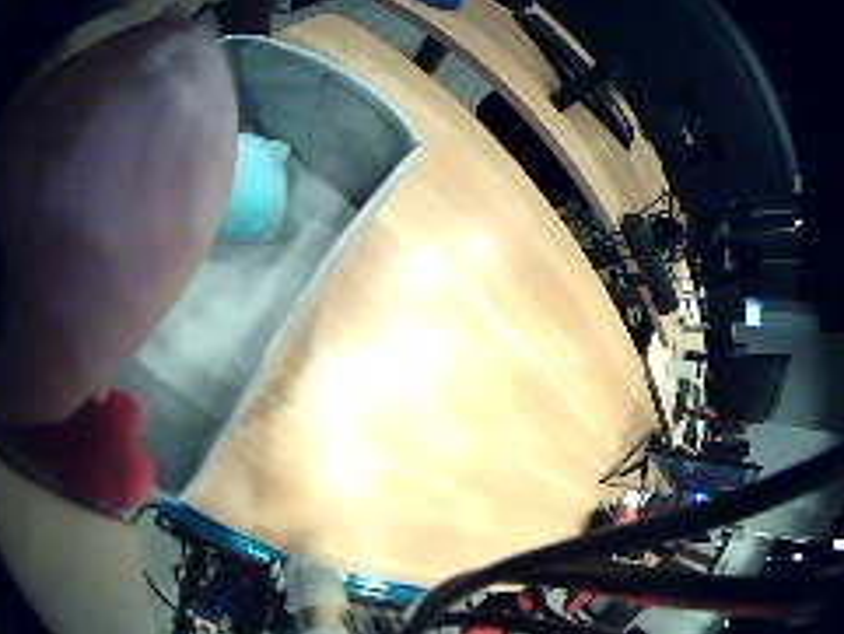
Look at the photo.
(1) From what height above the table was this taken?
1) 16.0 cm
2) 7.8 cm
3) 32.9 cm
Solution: 3)
